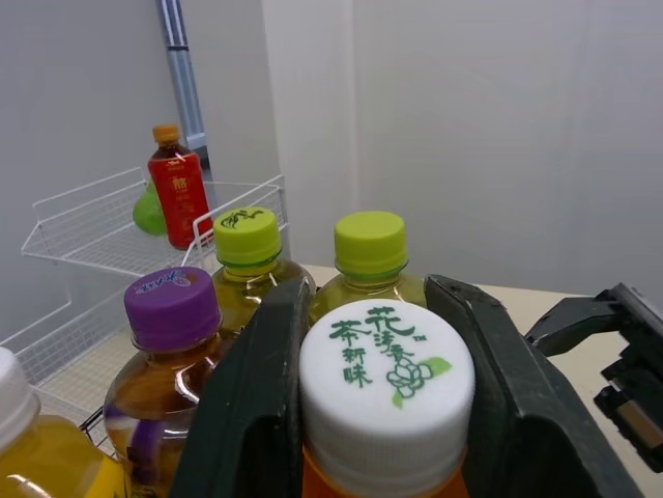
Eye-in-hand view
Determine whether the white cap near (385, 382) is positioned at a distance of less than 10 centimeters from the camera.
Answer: yes
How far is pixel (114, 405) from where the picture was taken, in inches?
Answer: 5.5
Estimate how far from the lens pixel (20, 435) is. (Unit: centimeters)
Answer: 11.8
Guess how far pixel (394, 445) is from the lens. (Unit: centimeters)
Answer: 6.1
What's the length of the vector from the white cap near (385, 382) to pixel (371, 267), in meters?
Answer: 0.090
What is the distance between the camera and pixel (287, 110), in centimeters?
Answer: 87.1
